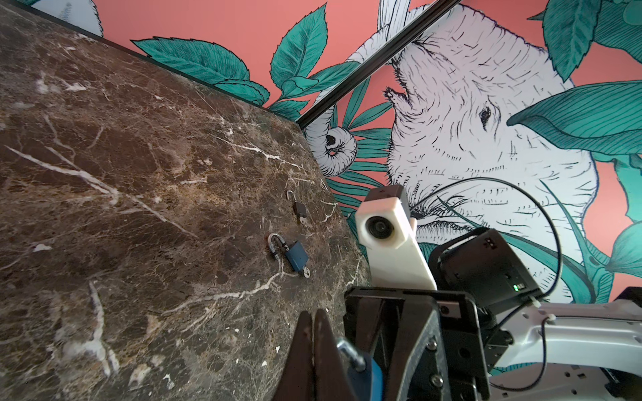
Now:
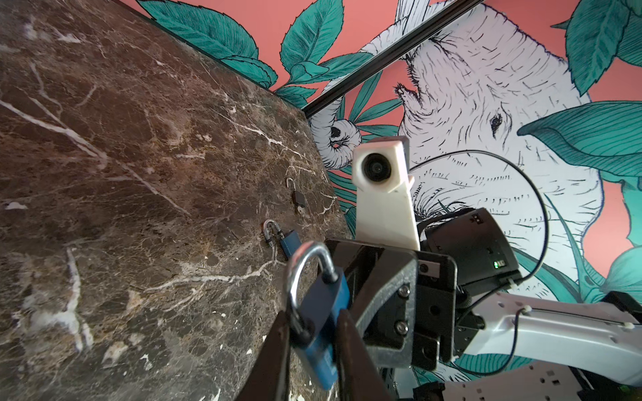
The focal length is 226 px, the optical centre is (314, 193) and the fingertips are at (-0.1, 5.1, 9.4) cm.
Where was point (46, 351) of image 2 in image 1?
[79, 378]
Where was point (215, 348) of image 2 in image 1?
[232, 363]
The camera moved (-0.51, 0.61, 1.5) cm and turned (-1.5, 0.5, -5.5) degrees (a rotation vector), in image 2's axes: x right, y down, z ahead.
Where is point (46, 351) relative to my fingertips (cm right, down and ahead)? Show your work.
Match in image 1: (79, 378)
Lens distortion: small
With the camera's turn undone = (79, 378) rotated by (1.5, -0.5, 5.5) degrees = (63, 347)
Parallax in x = 63 − 46 = 17 px
Pixels from centre = 63 − 314 = -251 px
Depth = (focal length × move right − pixels from centre × move ahead) / parallax = (226 × (-0.51) − (-251) × 1.5) / 17 = (-115.26 − (-376.5)) / 17 = 261.24 / 17 = 15.4 cm
Right of the camera ≈ -18.3 cm
Down from the camera ≈ 10.1 cm
From the fingertips = (right, down, depth) − fingertips = (-18.3, 10.1, 15.4) − (-0.1, 5.1, 9.4) = (-18.2, 5.0, 6.0) cm
If I closed now, would that point be between the fingertips? no
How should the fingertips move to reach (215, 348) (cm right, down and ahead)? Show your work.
Match in image 1: (232, 363)
Lens distortion: small
With the camera's turn undone = (232, 363) rotated by (1.5, -0.5, 5.5) degrees = (216, 346)
Parallax in y = 346 − 348 = -2 px, too small to triangulate
Depth ≈ 23.9 cm
Right of the camera ≈ -10.5 cm
Down from the camera ≈ 15.4 cm
From the fingertips = (right, down, depth) − fingertips = (-10.5, 15.4, 23.9) − (-0.1, 5.1, 9.4) = (-10.4, 10.3, 14.5) cm
If I closed now, would that point be between the fingertips? no
